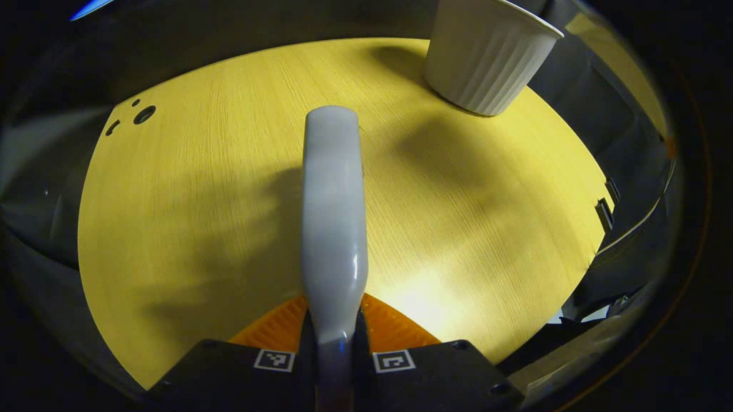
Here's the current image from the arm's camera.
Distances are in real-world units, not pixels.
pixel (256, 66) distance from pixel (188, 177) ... 243mm
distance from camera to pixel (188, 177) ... 198mm
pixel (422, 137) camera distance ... 274mm
